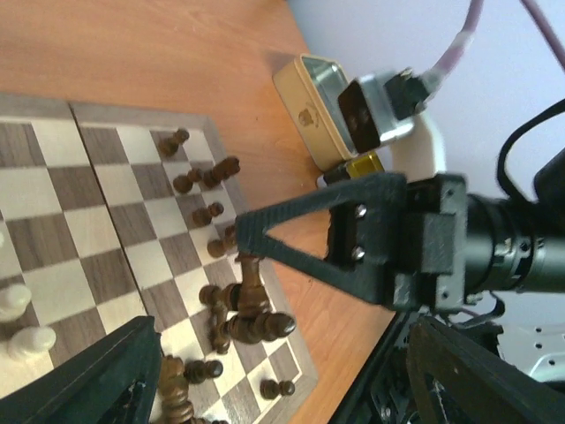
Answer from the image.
In camera coordinates, the board located at (104, 245) has a depth of 222 mm.
Centering the tool tip on the board located at (104, 245) calls for a sideways translation of 116 mm to the left.
